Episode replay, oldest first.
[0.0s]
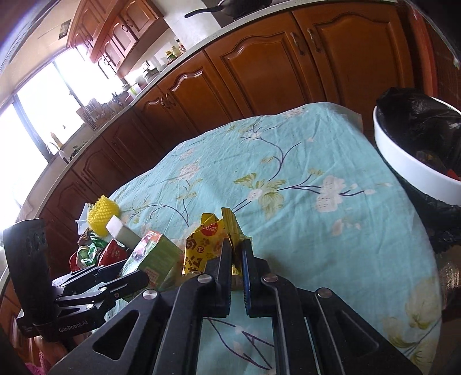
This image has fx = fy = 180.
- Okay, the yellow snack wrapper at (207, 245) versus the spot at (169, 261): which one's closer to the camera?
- The yellow snack wrapper at (207, 245).
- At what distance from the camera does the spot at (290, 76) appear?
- 0.602 m.
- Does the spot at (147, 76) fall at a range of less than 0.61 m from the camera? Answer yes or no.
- No.
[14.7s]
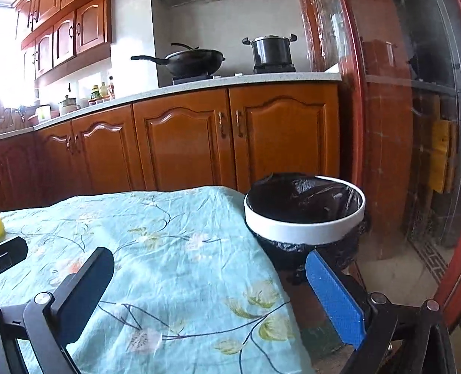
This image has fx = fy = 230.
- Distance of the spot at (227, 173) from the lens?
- 0.994 m.
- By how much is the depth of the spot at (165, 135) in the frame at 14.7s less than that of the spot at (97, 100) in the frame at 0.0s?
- 0.221 m.
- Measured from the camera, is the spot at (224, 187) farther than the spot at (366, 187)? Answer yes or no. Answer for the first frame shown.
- Yes.
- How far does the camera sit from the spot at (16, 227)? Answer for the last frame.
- 0.367 m.
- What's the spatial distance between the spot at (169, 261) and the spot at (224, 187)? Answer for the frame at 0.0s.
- 0.126 m.
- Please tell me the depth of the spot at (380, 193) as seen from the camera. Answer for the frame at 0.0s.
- 0.124 m.
